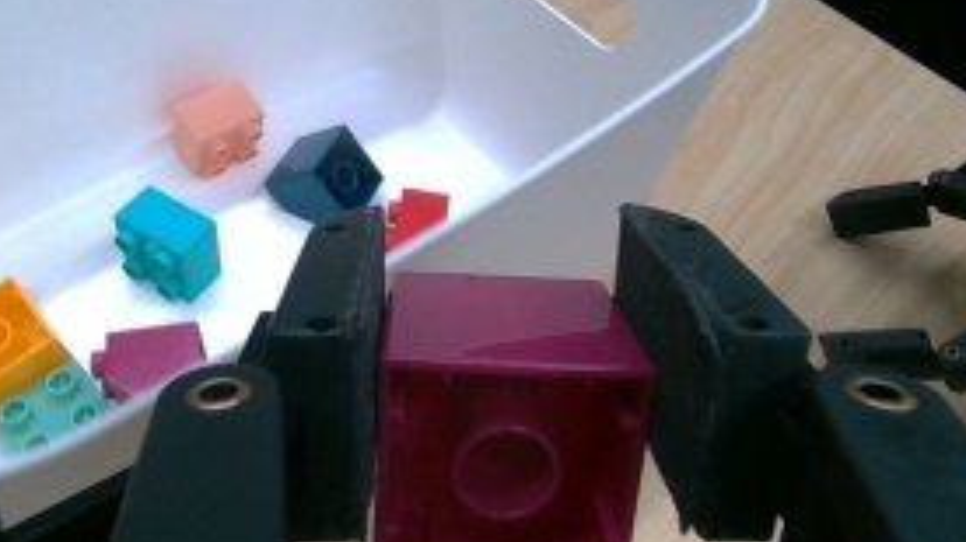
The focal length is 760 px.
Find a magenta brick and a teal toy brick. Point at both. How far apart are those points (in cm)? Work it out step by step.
Magenta brick: pixel (152, 354), depth ≈ 24.9 cm
Teal toy brick: pixel (166, 236), depth ≈ 26.8 cm
Offset in the image plane ≈ 3.9 cm
Depth offset = 26.8 - 24.9 = 1.9 cm
Straight-line distance = sqrt(offset in the image plane^2 + depth offset^2) = sqrt(3.9^2 + 1.9^2) = 4.3 cm
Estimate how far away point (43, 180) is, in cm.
29.8
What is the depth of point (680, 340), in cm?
8.1
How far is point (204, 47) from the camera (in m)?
0.311
